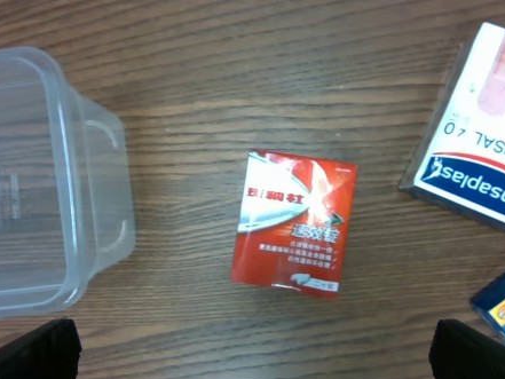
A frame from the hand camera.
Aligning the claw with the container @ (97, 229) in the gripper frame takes 89 millimetres to the left and 31 millimetres down.
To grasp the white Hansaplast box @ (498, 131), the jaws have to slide right.
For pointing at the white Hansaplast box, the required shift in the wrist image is up.
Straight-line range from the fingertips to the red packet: 147 millimetres.
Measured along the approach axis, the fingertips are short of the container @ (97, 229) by 117 millimetres.
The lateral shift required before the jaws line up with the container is 89 millimetres to the left.
